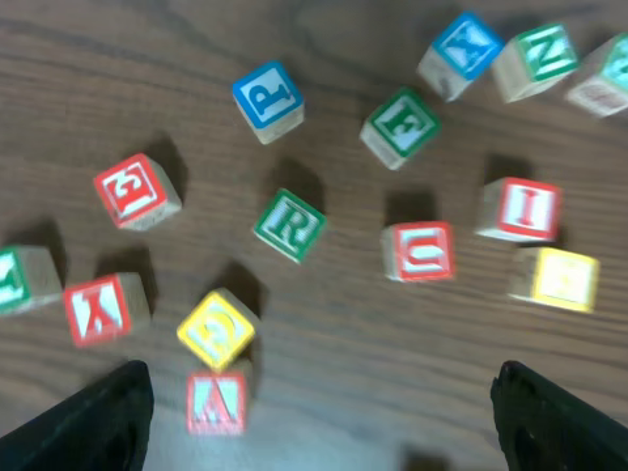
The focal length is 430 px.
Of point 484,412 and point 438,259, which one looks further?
point 484,412

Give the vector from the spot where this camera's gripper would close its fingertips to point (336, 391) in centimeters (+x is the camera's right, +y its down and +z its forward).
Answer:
(1.3, 5.8, 15.4)

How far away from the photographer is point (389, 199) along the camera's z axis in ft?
0.843

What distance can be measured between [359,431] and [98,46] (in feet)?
0.913

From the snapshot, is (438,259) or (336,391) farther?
(336,391)

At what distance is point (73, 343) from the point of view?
247 millimetres

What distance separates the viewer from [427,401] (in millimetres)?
251

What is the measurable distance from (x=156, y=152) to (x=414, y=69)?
16.5 centimetres

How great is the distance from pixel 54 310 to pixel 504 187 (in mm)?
265

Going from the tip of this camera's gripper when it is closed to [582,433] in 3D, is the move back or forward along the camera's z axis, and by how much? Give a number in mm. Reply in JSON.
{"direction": "back", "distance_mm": 31}

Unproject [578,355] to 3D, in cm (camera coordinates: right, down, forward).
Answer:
(16.2, 7.3, 25.5)

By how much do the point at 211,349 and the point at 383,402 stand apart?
107mm

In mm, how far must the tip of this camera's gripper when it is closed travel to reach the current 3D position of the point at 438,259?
148

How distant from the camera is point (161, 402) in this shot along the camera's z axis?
246mm

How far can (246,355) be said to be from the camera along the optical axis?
249mm

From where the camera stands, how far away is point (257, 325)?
0.773 feet

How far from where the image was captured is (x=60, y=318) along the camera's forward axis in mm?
247

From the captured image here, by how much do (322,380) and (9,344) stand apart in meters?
0.182

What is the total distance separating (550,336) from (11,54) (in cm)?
36.8

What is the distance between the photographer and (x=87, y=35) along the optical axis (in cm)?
25.8

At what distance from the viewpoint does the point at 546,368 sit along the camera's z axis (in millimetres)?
254

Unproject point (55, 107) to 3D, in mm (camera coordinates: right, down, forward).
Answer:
(-155, -76, 255)

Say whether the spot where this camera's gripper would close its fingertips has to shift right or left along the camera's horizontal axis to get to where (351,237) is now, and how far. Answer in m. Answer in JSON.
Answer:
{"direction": "right", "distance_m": 0.022}

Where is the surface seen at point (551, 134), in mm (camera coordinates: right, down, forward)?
(149, -63, 263)
